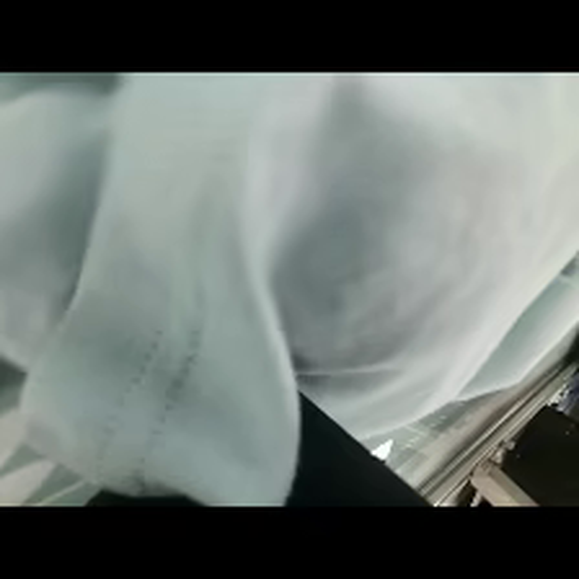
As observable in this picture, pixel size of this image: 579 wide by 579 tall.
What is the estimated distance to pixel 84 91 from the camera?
0.12m

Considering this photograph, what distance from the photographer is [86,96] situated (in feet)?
0.39
